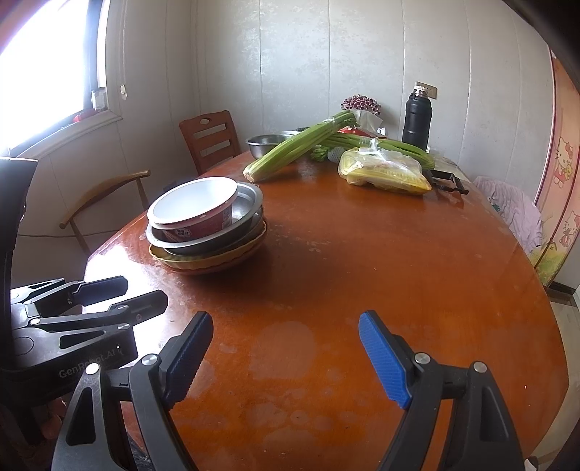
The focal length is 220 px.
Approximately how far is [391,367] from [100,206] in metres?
1.153

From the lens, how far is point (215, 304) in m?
0.226

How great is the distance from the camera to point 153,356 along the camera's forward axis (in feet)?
0.229

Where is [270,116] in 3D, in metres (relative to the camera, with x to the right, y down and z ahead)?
(-0.103, -0.809, 1.137)

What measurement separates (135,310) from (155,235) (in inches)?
4.84

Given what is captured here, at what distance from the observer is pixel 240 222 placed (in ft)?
0.693

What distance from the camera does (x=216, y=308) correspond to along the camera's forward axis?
222mm

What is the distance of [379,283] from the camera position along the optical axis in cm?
24.6

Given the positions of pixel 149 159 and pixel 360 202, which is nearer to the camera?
pixel 360 202

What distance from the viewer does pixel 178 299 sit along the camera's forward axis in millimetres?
229

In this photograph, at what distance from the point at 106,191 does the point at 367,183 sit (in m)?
1.037

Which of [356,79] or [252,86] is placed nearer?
[356,79]

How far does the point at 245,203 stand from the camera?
0.288 m

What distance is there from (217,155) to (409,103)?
102.9 cm

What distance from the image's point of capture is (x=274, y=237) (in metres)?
0.318

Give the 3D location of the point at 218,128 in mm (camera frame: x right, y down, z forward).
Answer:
(-433, -779, 1190)

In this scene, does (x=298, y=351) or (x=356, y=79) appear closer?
(x=298, y=351)
